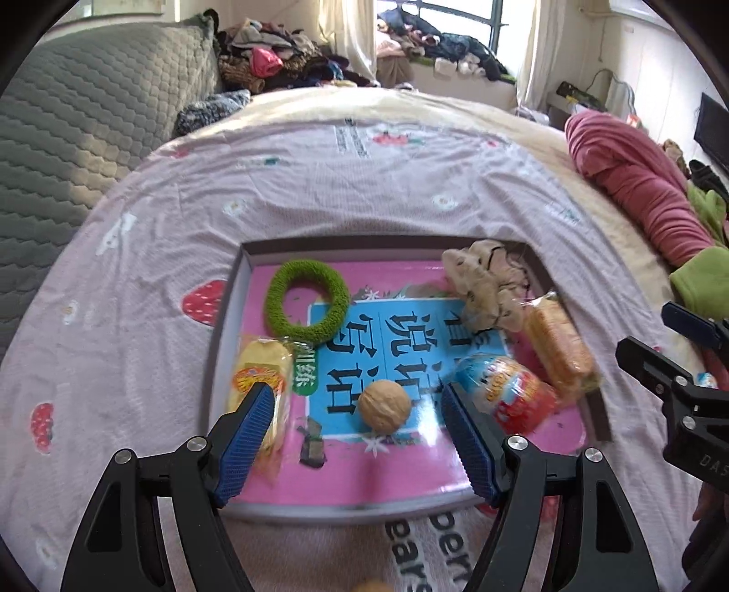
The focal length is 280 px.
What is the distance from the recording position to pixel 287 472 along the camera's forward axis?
0.162m

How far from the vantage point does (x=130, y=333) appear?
21.2cm

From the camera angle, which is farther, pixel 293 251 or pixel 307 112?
pixel 307 112

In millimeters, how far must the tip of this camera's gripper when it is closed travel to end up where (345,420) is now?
70

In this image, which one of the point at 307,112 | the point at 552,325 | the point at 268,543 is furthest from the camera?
the point at 307,112

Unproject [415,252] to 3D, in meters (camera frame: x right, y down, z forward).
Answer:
(0.055, -0.059, 0.273)

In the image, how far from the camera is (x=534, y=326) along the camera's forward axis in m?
0.201

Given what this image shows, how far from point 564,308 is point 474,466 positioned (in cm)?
22.1

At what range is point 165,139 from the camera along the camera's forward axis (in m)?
0.636

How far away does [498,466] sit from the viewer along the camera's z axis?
64 millimetres

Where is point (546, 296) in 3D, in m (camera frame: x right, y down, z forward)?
(0.168, -0.014, 0.212)

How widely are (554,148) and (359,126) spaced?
2.430 feet

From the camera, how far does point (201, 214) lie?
31.7cm

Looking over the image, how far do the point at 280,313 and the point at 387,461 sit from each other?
0.137 metres

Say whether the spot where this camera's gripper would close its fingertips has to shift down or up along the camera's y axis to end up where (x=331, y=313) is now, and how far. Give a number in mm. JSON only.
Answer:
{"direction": "up", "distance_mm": 34}

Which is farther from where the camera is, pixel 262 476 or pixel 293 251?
pixel 293 251

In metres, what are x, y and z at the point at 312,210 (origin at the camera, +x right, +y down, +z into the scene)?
(-0.055, -0.117, 0.307)

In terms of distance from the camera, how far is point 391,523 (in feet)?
0.481

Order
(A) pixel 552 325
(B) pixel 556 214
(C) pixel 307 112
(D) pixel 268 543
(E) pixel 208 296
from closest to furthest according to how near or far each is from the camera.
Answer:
(D) pixel 268 543 < (A) pixel 552 325 < (E) pixel 208 296 < (B) pixel 556 214 < (C) pixel 307 112

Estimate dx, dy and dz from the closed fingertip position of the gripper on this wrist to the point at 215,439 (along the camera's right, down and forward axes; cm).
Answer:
(-4.4, 0.4, -5.9)

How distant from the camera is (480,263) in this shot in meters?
0.220

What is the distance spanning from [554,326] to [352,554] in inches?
8.90

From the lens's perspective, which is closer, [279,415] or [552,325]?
[279,415]

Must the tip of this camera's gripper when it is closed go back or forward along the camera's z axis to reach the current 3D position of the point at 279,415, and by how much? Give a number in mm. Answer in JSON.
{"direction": "forward", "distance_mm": 35}

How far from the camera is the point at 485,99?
6.212 feet

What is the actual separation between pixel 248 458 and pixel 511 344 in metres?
0.227

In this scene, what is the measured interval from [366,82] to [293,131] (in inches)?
60.51
